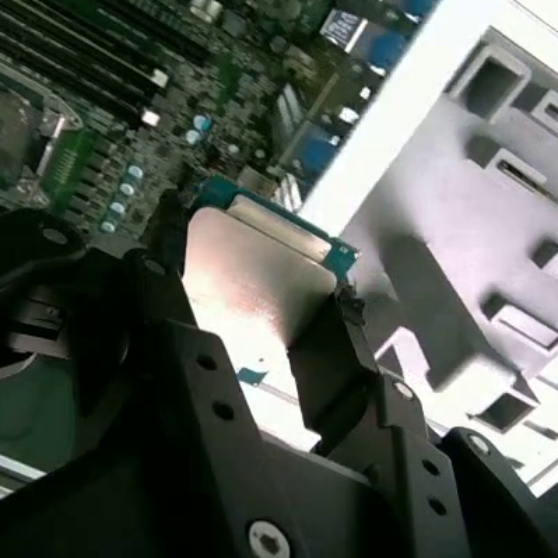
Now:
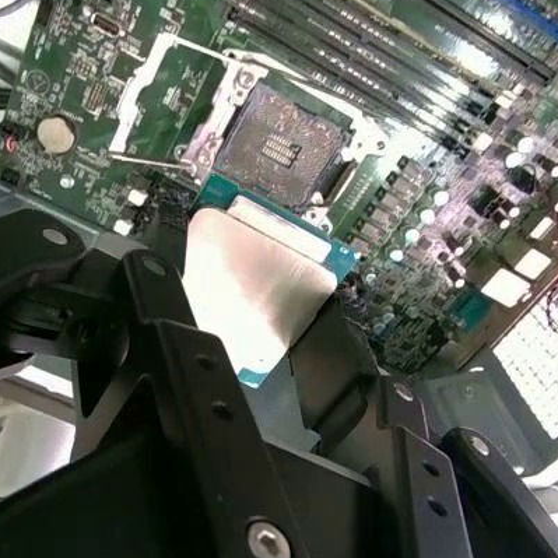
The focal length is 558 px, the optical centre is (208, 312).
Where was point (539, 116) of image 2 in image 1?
[215, 97]
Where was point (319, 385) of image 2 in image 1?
on the gripper
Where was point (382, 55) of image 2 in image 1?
[54, 37]
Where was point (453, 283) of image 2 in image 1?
hidden
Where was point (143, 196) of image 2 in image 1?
out of view
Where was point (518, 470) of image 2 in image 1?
hidden
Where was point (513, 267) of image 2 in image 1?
hidden
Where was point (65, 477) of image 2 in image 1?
on the gripper
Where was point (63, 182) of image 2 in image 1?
out of view
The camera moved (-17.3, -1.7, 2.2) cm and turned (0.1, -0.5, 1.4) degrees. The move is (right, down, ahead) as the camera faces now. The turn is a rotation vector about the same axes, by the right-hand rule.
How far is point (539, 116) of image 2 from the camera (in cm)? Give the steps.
Same point in image 1: (215, 97)
Lens distortion: small
Without the rotation = (215, 97) rotated by (-0.1, 0.5, -1.4) degrees = (215, 98)
Disparity in x = 215 - 539 = -324 px
Pixels from centre = 215 - 208 = 7 px
Depth = (focal length * move right - pixels from centre * move ahead) / disparity = (558 * (-17.3) - 7 * 2.2) / (-324) = (-9653.4 - 15.4) / (-324) = -9668.8 / (-324) = 29.8 cm
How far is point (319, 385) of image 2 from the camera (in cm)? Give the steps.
Same point in image 1: it moves with the camera, so can't triangulate
Depth by eye ~ 13.9 cm
